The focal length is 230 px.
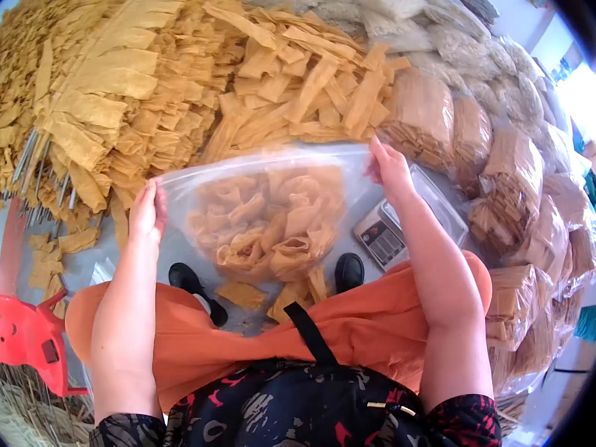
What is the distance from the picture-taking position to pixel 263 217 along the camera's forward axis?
0.444m

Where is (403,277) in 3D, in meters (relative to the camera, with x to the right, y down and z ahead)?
(0.196, 0.099, 0.380)

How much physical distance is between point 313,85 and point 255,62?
244 millimetres

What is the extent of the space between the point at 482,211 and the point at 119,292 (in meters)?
1.128

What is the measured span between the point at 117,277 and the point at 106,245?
0.637 metres

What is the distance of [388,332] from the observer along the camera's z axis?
0.319 metres

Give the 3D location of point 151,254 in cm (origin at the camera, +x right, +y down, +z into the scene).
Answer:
(-22.8, 5.0, 30.3)

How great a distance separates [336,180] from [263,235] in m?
0.158

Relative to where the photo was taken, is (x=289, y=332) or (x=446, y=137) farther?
(x=446, y=137)

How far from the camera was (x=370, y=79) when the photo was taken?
78.1cm

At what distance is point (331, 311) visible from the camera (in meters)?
0.402

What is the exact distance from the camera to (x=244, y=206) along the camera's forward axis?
0.402m

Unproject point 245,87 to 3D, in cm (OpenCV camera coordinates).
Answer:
(-19.6, -53.3, 76.3)

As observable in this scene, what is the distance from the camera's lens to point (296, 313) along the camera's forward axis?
422mm

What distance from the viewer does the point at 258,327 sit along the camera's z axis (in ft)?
2.187

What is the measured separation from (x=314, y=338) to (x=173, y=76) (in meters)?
0.774

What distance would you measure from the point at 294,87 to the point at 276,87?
81 millimetres

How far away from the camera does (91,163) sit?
1.320ft

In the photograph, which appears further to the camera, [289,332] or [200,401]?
[289,332]

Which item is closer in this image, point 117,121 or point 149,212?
point 149,212

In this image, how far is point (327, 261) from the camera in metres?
0.762

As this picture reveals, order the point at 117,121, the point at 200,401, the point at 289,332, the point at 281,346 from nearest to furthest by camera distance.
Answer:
1. the point at 200,401
2. the point at 281,346
3. the point at 289,332
4. the point at 117,121

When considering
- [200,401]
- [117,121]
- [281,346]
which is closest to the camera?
[200,401]
